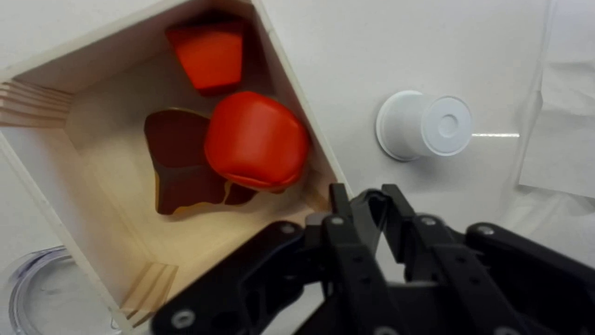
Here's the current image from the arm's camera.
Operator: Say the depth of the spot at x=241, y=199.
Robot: 21.6 centimeters
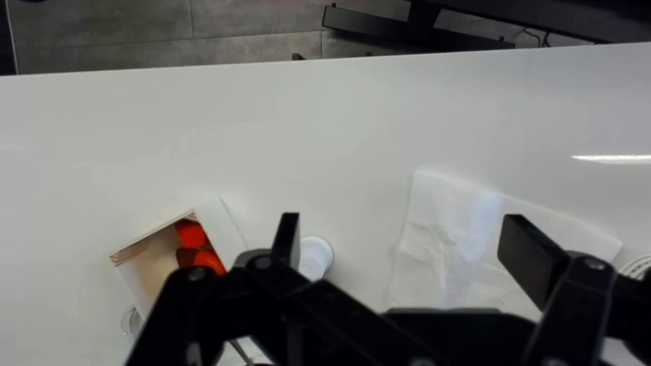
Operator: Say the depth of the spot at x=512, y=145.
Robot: 40.7 centimeters
